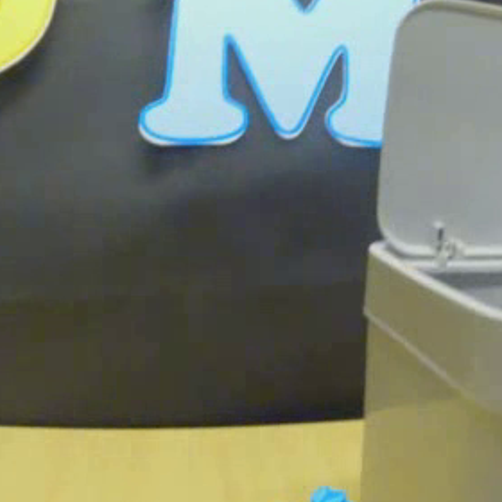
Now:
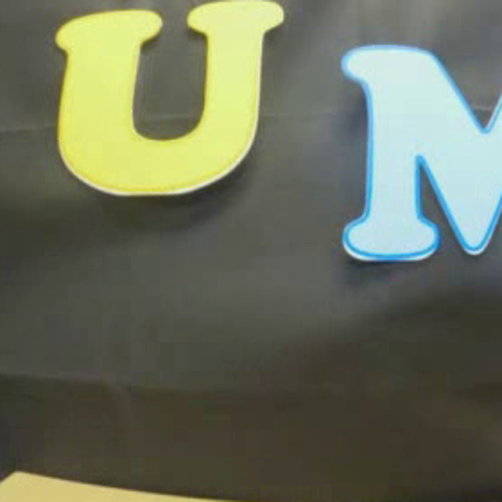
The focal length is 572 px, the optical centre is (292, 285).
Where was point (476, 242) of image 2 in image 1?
[290, 125]
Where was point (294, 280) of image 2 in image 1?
[91, 174]
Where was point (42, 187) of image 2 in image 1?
out of view
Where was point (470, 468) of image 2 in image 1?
[291, 380]
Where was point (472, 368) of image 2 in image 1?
[288, 269]
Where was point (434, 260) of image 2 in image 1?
[243, 145]
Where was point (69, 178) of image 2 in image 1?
out of view
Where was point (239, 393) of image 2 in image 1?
[34, 306]
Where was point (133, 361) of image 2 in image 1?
out of view
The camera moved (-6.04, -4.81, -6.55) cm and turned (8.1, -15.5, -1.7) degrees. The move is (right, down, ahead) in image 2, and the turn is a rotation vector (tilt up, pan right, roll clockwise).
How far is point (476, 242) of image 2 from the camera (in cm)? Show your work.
Same point in image 1: (290, 125)
Lens distortion: too large to triangulate
Estimated depth ~ 72.1 cm
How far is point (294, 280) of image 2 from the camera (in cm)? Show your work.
Same point in image 1: (91, 174)
Lens distortion: too large to triangulate
Estimated depth ~ 74.1 cm
